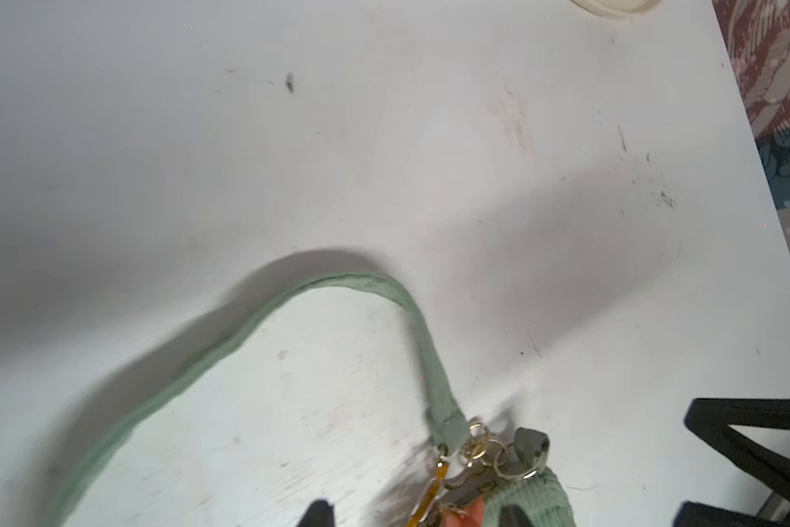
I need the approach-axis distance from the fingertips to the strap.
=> Roughly 11.8 centimetres
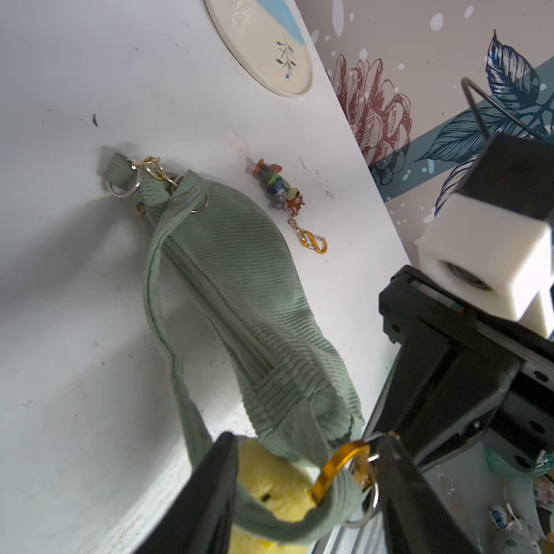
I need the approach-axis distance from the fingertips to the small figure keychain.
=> Roughly 33.6 centimetres
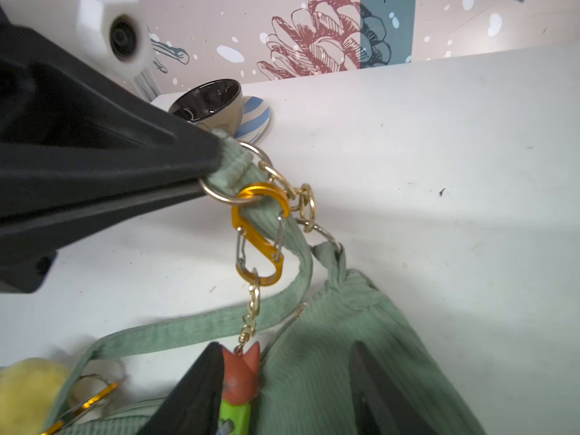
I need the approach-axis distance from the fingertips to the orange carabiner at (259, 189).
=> Roughly 2.4 centimetres
